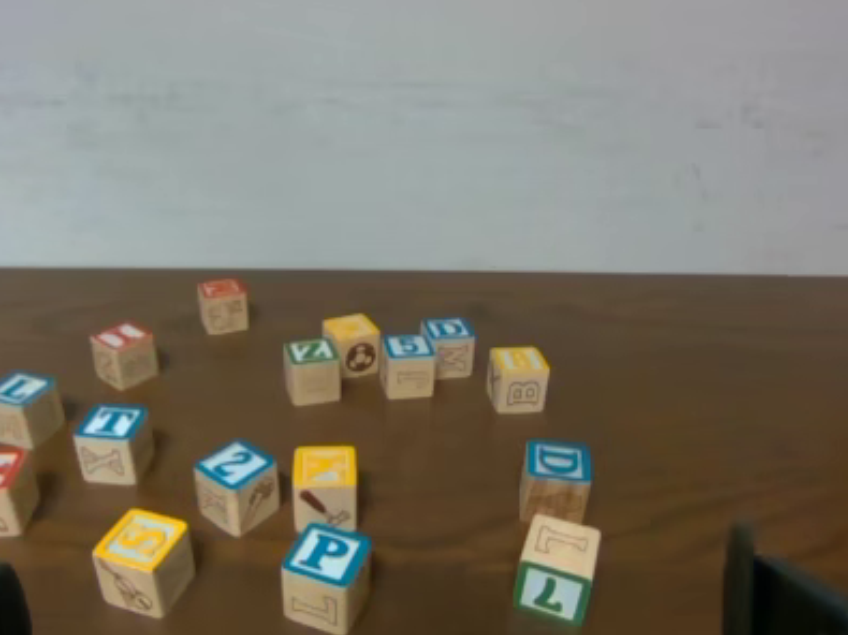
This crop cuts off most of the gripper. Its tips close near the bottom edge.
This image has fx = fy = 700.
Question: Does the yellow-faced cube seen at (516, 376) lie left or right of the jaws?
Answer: right

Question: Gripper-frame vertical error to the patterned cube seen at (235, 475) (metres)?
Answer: down 0.111m

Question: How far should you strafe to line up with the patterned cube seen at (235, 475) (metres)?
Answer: left 0.065m

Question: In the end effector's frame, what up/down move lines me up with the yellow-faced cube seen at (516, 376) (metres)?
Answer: down 0.106m

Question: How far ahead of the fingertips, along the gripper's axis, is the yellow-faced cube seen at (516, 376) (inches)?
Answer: 12.4in

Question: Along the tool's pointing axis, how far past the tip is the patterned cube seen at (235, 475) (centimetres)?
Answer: 21.1cm

